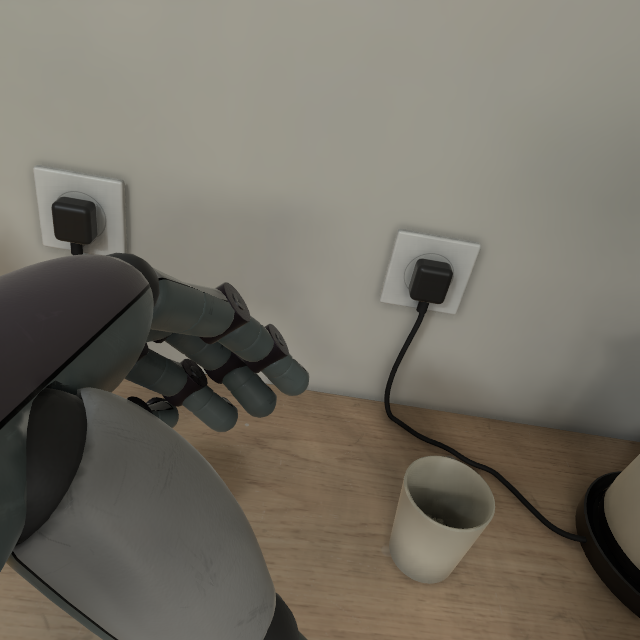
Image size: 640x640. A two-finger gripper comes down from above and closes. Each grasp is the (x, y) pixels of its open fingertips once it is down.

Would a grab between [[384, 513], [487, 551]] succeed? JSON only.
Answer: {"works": true}

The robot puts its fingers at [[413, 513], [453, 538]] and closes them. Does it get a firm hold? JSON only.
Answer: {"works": false, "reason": "too_narrow"}

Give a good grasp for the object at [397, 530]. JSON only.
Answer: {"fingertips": [[391, 487], [489, 541]]}

